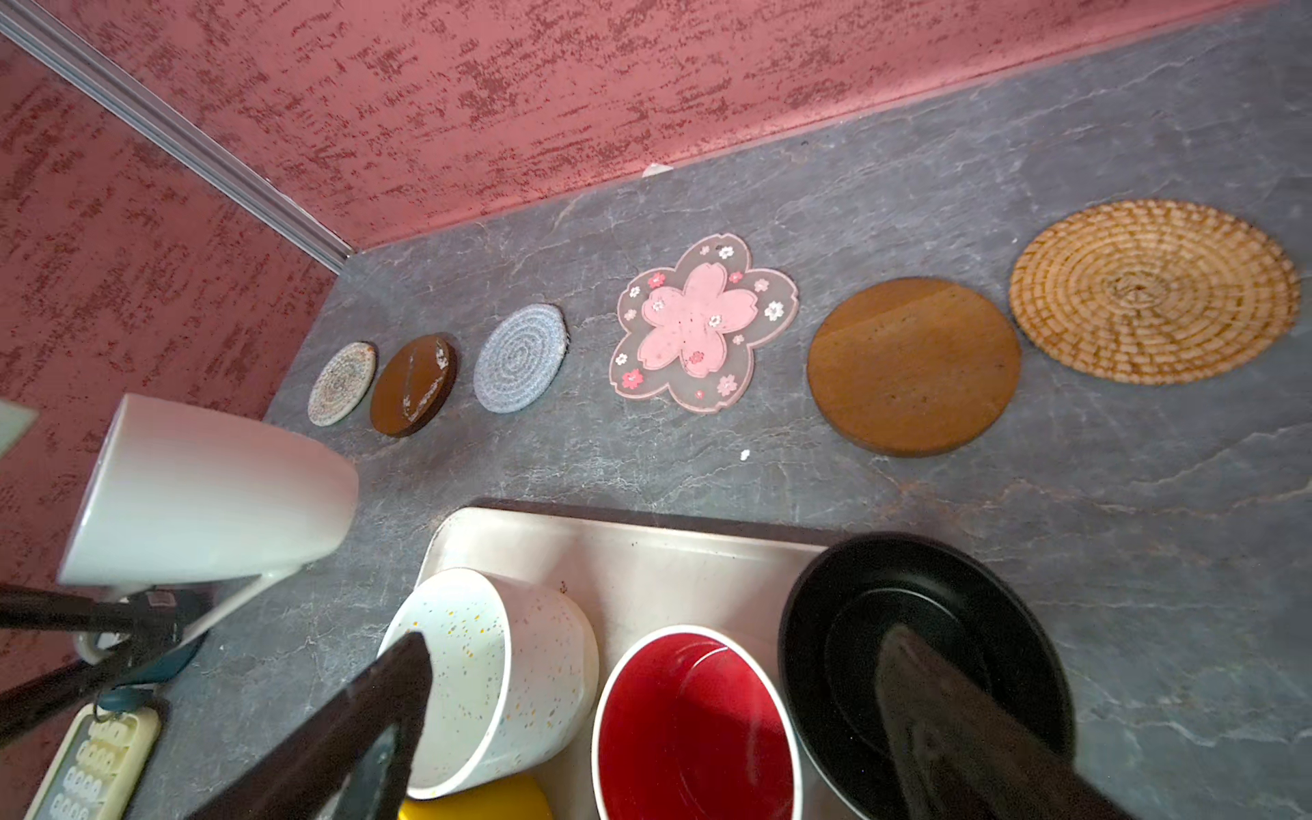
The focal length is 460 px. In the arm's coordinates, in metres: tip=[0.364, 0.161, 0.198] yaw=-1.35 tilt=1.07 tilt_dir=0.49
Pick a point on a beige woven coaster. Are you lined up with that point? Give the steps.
Beige woven coaster: at (1155, 292)
Going straight down, the gripper lands at: (764, 681)
Error right in the image ≈ 0.204 m
Error up in the image ≈ 0.166 m
Image right, in the arm's axes = (cos(yaw), sin(yaw)) = (cos(-1.35), sin(-1.35)) = (0.219, -0.976)
Image up, in the arm's axes = (-sin(yaw), cos(yaw)) = (0.976, 0.219)
Move = error right × image right + error up × image up = 0.204 × (0.219, -0.976) + 0.166 × (0.976, 0.219) = (0.207, -0.163) m
New position = tip + move = (0.364, 0.161) + (0.207, -0.163) = (0.571, -0.002) m
Distance to move = √(0.207² + (-0.163)²) = 0.263 m
Lined up (within 0.02 m)? 0.263 ≥ 0.02, so no
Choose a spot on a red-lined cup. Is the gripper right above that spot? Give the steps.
Red-lined cup: at (694, 741)
Going straight down, the gripper lands at: (764, 681)
Error right in the image ≈ -0.057 m
Error up in the image ≈ -0.022 m
Image right, in the arm's axes = (cos(yaw), sin(yaw)) = (cos(-1.35), sin(-1.35)) = (0.219, -0.976)
Image up, in the arm's axes = (-sin(yaw), cos(yaw)) = (0.976, 0.219)
Move = error right × image right + error up × image up = -0.057 × (0.219, -0.976) + (-0.022) × (0.976, 0.219) = (-0.034, 0.051) m
New position = tip + move = (0.364, 0.161) + (-0.034, 0.051) = (0.330, 0.212) m
Distance to move = √((-0.034)² + 0.051²) = 0.061 m
Lined up (within 0.02 m)? 0.061 ≥ 0.02, so no
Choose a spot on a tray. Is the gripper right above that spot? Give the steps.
Tray: at (644, 579)
Going straight down, the gripper lands at: (764, 681)
Error right in the image ≈ -0.091 m
Error up in the image ≈ 0.056 m
Image right, in the arm's axes = (cos(yaw), sin(yaw)) = (cos(-1.35), sin(-1.35)) = (0.219, -0.976)
Image up, in the arm's axes = (-sin(yaw), cos(yaw)) = (0.976, 0.219)
Move = error right × image right + error up × image up = -0.091 × (0.219, -0.976) + 0.056 × (0.976, 0.219) = (0.035, 0.101) m
New position = tip + move = (0.364, 0.161) + (0.035, 0.101) = (0.399, 0.262) m
Distance to move = √(0.035² + 0.101²) = 0.107 m
Lined up (within 0.02 m)? 0.107 ≥ 0.02, so no
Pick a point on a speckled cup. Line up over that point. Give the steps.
Speckled cup: at (508, 636)
Going straight down, the gripper lands at: (764, 681)
Error right in the image ≈ -0.115 m
Error up in the image ≈ 0.017 m
Image right, in the arm's axes = (cos(yaw), sin(yaw)) = (cos(-1.35), sin(-1.35)) = (0.219, -0.976)
Image up, in the arm's axes = (-sin(yaw), cos(yaw)) = (0.976, 0.219)
Move = error right × image right + error up × image up = -0.115 × (0.219, -0.976) + 0.017 × (0.976, 0.219) = (-0.009, 0.116) m
New position = tip + move = (0.364, 0.161) + (-0.009, 0.116) = (0.355, 0.277) m
Distance to move = √((-0.009)² + 0.116²) = 0.116 m
Lined up before the move (within 0.02 m)? 0.116 ≥ 0.02, so no
